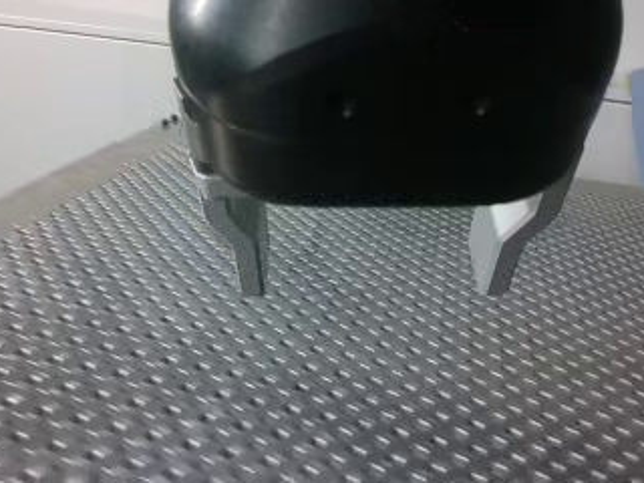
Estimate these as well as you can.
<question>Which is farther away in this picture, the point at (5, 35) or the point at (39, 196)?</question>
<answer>the point at (5, 35)</answer>
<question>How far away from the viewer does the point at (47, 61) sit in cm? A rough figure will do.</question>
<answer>137cm</answer>
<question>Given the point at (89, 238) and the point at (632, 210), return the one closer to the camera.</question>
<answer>the point at (89, 238)</answer>
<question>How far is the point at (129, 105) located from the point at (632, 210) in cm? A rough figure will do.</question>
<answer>106cm</answer>
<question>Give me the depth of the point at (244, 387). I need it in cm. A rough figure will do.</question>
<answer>34cm</answer>
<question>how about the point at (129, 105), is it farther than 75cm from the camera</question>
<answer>yes</answer>
